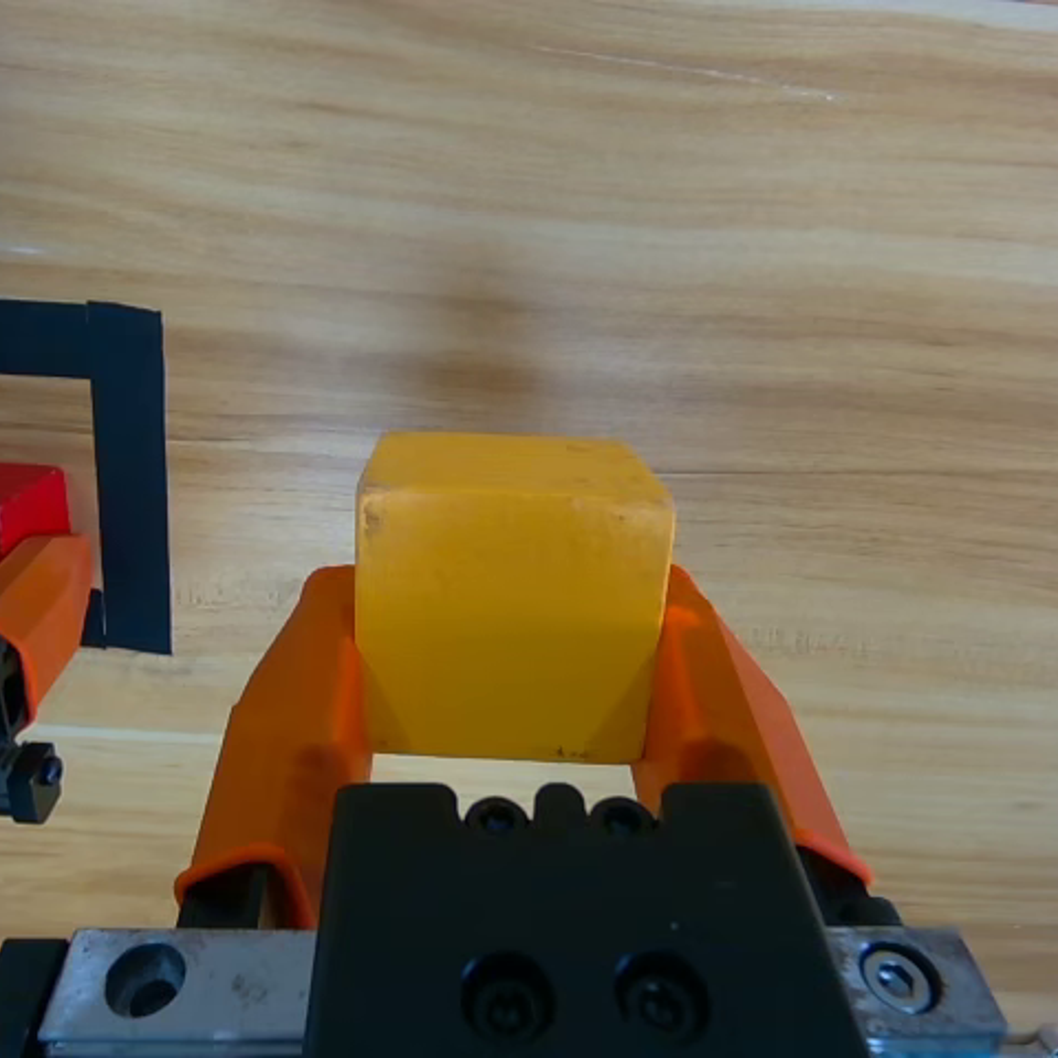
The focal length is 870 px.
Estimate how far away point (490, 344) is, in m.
0.234
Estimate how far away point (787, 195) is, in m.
0.221
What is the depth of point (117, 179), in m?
0.218
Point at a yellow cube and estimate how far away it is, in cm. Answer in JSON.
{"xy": [512, 552], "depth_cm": 11.7}
